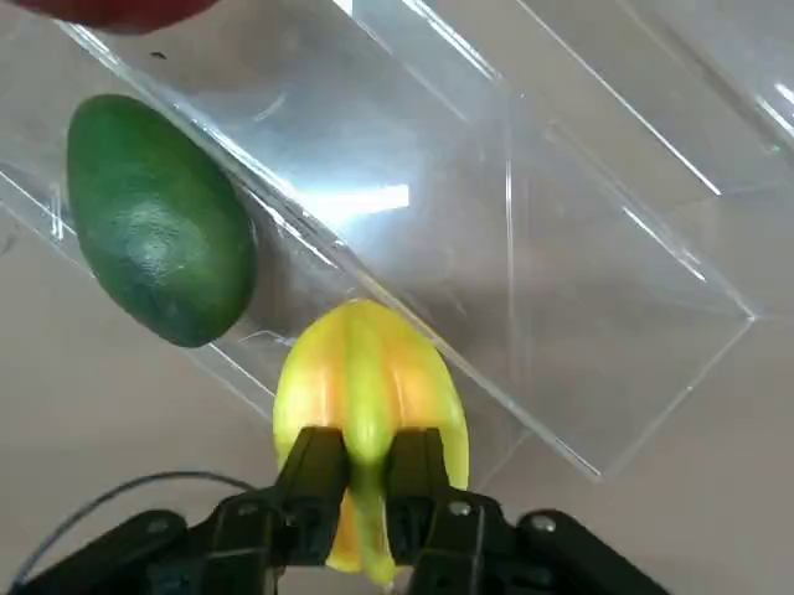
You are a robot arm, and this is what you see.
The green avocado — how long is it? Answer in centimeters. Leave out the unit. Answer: 8.6
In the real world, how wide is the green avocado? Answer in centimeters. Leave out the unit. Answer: 5.7
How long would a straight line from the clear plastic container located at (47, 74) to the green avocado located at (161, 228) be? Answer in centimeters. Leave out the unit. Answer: 14.4
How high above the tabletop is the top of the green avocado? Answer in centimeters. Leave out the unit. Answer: 8.5
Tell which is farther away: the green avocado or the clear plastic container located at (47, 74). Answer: clear plastic container
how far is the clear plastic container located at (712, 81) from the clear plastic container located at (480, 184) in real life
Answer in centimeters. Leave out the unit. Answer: 12.9
